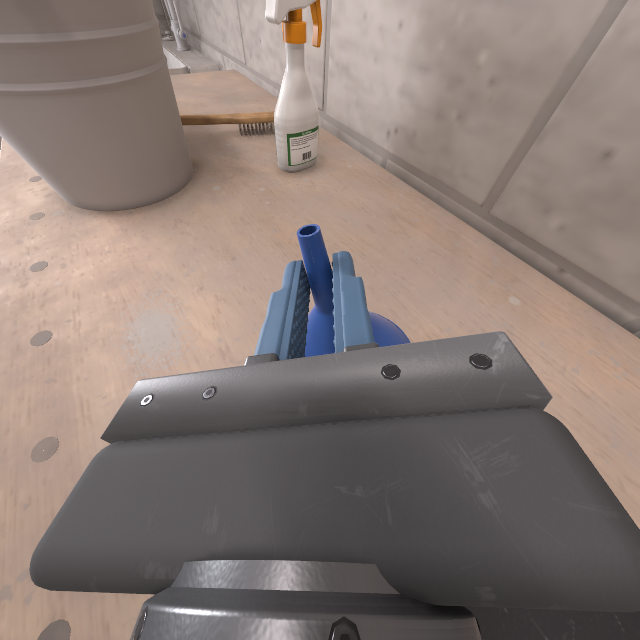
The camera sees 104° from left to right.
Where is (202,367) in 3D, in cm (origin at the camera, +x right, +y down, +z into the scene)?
(-11.6, 4.7, 24.6)

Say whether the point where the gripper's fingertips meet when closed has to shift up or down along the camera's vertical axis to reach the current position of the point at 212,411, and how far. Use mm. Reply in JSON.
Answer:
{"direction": "down", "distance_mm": 54}

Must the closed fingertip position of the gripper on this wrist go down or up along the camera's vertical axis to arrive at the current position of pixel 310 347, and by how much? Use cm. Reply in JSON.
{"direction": "down", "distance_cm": 4.9}

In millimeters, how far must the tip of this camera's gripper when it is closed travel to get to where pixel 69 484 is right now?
248

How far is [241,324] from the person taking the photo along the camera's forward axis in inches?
10.86

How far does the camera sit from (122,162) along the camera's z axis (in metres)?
0.333

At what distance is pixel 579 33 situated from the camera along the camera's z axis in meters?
0.240

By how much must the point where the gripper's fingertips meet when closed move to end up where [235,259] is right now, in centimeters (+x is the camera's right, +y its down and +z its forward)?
(-11.3, -5.1, 18.1)

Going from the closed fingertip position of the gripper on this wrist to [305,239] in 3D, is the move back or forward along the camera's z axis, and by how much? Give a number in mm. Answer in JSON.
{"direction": "back", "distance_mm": 30}

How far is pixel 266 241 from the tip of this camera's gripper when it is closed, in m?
0.233

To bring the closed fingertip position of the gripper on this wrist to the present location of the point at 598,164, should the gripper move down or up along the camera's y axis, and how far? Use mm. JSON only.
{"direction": "up", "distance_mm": 134}

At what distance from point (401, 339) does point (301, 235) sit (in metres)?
0.120

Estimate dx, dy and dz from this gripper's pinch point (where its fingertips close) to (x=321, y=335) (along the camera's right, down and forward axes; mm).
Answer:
(0, 40, 10)

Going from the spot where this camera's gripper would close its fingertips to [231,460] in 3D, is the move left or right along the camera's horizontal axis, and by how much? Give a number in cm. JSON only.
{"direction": "left", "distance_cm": 2.0}

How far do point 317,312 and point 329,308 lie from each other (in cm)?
1.0

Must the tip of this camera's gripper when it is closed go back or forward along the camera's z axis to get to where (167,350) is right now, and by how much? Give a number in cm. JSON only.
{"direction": "forward", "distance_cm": 10.2}

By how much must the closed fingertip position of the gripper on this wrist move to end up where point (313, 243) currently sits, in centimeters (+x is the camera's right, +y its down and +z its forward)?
(-0.4, -0.8, -2.9)

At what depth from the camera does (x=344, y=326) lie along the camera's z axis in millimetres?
96

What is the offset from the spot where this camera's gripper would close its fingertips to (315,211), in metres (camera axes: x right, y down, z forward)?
(-0.008, -0.145, 0.251)
